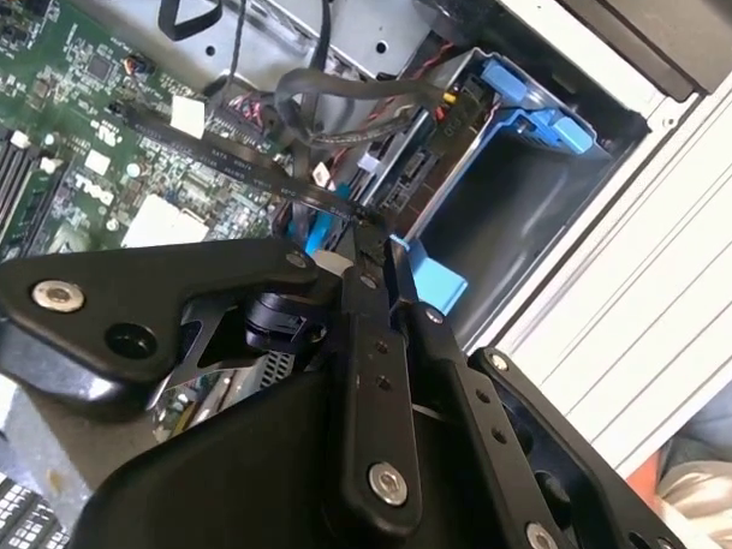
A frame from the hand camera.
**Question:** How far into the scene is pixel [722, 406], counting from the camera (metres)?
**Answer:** Roughly 0.650 metres.

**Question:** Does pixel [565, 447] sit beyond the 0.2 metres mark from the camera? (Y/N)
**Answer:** N.

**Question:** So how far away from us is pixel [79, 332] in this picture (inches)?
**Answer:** Roughly 2.5 inches.

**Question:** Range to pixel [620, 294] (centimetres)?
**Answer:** Roughly 37.4 centimetres.

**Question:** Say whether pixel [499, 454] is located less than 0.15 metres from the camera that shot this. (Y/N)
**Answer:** Y.

